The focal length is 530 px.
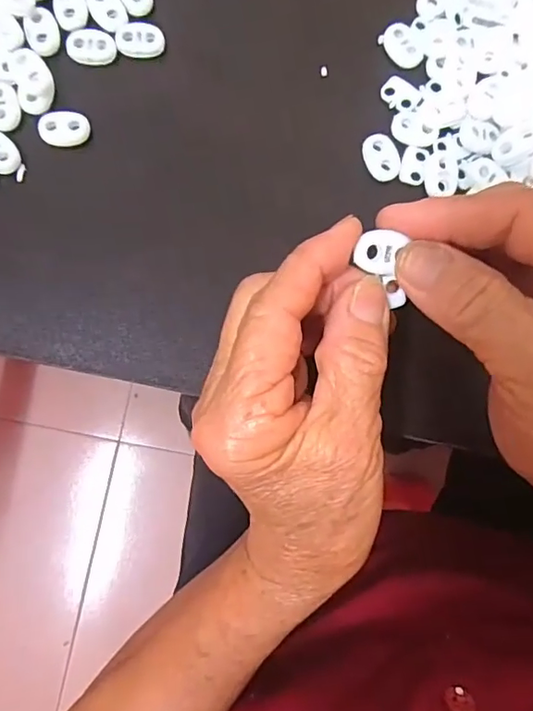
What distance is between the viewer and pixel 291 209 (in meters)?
0.250

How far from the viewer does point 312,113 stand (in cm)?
25.6

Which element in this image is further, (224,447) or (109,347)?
(109,347)

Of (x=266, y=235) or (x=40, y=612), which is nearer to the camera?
(x=266, y=235)

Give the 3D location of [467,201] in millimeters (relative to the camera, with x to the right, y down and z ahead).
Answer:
(63, -49, 167)

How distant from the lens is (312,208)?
0.823 feet

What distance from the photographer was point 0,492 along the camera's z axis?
1082mm

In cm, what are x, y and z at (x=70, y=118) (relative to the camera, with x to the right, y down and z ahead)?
(-9.0, -10.9, 24.3)

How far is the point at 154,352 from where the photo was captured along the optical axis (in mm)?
232

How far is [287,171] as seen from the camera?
0.252 metres

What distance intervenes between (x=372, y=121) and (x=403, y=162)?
2.5cm

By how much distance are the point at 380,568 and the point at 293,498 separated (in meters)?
0.160

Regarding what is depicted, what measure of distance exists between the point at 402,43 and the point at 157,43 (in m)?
0.117

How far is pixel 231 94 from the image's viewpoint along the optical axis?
25.6 centimetres

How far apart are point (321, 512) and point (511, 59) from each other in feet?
0.748

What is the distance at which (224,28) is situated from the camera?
0.260 m

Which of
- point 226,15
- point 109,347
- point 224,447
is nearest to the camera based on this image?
point 224,447

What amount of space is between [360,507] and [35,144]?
214 millimetres

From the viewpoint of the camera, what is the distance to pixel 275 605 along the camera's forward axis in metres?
0.201

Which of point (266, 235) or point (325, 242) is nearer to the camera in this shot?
point (325, 242)

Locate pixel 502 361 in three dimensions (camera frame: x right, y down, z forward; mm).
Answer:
(71, 2, 159)

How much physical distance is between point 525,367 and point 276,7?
218mm

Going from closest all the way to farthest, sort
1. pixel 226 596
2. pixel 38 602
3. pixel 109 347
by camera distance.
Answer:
pixel 226 596 < pixel 109 347 < pixel 38 602
